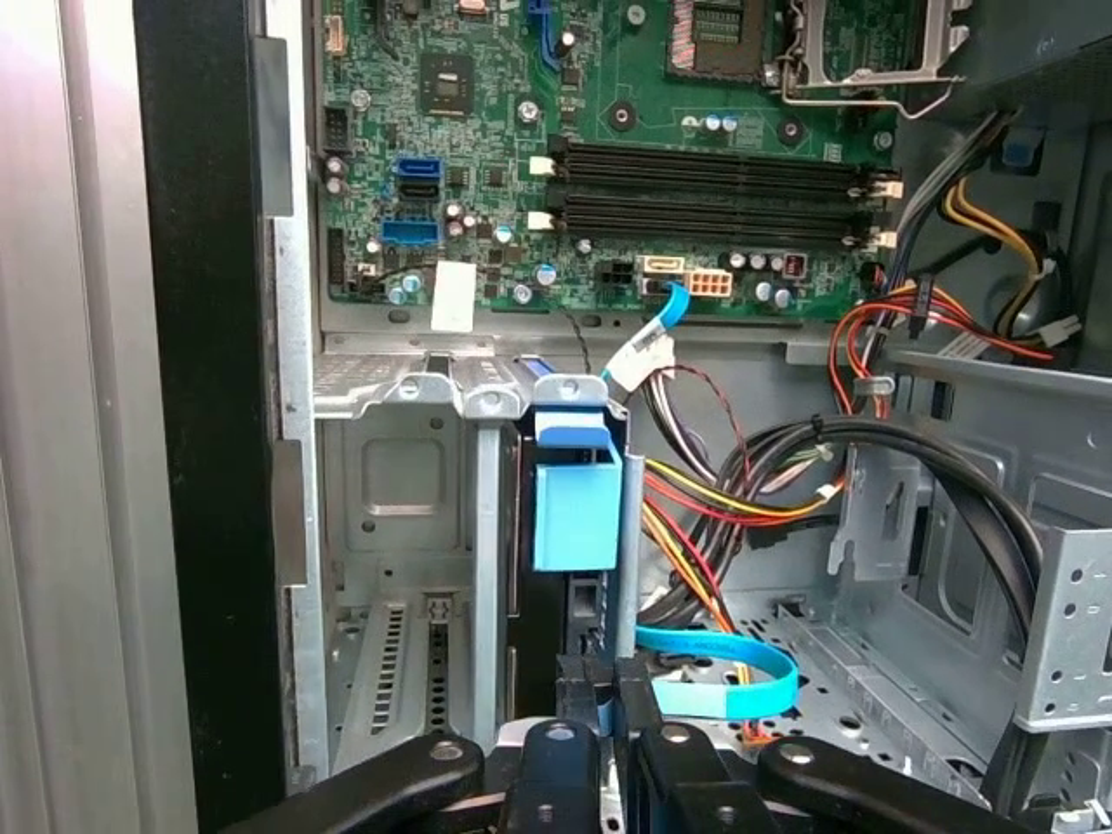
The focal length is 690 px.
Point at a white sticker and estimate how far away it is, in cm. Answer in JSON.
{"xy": [454, 296], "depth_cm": 22.9}
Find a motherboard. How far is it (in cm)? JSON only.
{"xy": [600, 152], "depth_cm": 28.0}
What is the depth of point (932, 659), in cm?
28.3
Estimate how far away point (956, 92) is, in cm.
28.0
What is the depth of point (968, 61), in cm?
27.2
